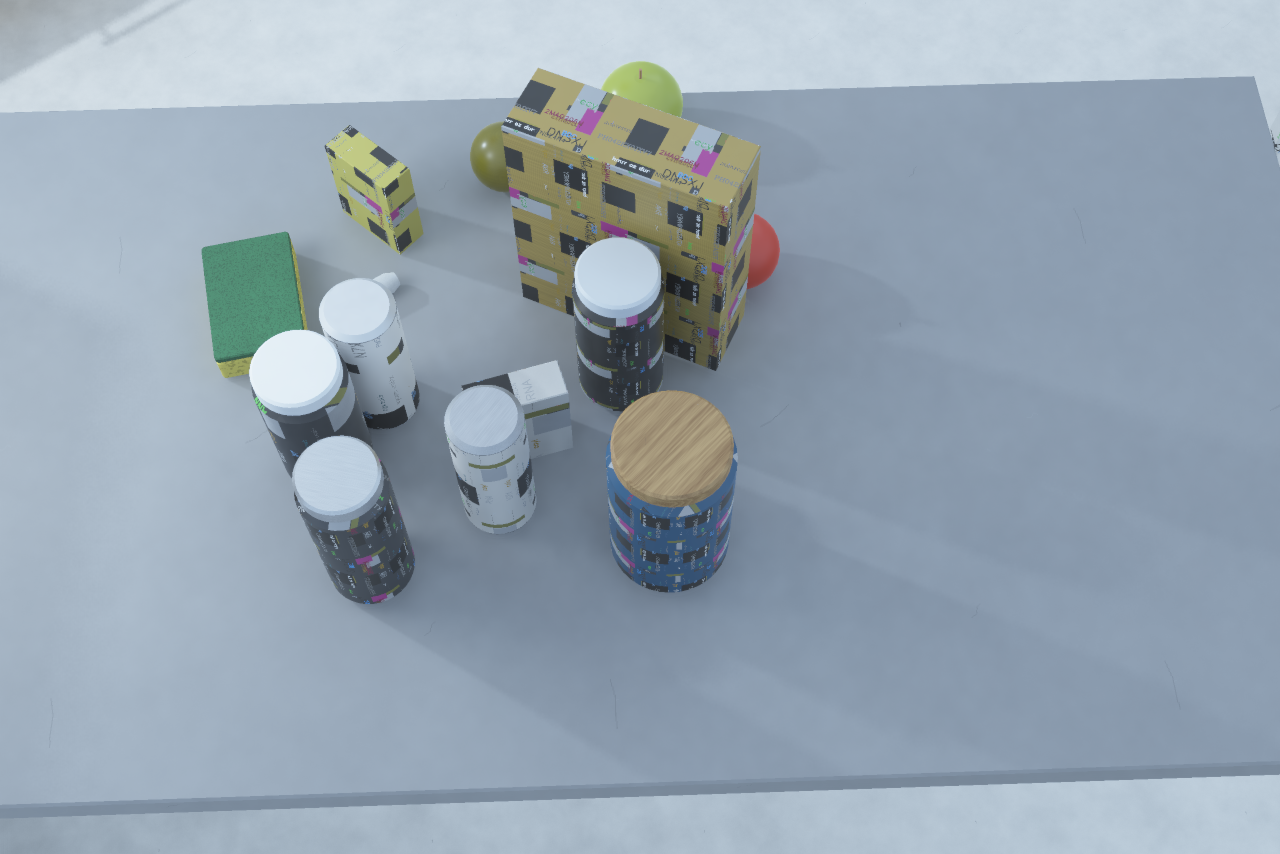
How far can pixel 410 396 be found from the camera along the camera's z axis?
3.789ft

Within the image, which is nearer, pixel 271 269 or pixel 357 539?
pixel 357 539

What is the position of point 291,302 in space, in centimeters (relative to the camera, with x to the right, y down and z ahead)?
(-26.7, -9.5, 119.4)

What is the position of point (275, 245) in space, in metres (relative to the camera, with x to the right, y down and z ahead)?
(-0.285, -0.142, 1.219)

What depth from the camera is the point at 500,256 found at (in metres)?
1.249

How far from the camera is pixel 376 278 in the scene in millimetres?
1220

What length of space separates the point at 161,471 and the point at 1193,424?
2.537ft

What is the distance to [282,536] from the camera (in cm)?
113.4

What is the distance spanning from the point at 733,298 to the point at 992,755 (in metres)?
0.372

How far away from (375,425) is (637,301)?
239 mm

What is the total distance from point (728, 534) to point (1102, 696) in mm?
280

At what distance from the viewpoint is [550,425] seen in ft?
3.695

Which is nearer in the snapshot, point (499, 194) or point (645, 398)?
point (645, 398)

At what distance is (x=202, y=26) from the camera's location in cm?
235.4

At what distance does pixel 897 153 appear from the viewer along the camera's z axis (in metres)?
1.295

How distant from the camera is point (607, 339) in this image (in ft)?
3.559

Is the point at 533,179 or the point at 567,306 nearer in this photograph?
the point at 533,179
